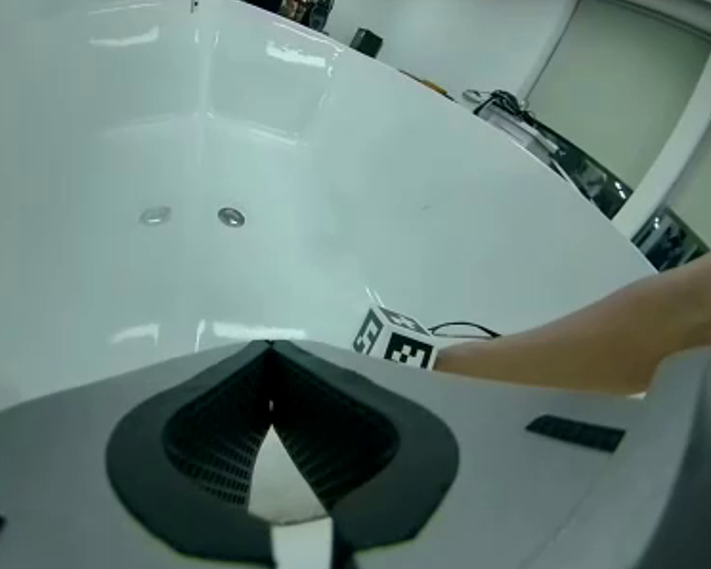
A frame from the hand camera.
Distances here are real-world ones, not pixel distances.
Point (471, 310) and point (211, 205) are 60.8 cm apart.
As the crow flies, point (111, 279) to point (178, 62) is 75.0 cm.
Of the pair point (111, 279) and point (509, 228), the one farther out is point (509, 228).
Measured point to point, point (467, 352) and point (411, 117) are 65.3 cm apart.
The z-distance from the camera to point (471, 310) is 58.6 cm.
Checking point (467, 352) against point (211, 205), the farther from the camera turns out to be point (211, 205).
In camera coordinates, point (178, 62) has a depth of 60.5 cm.
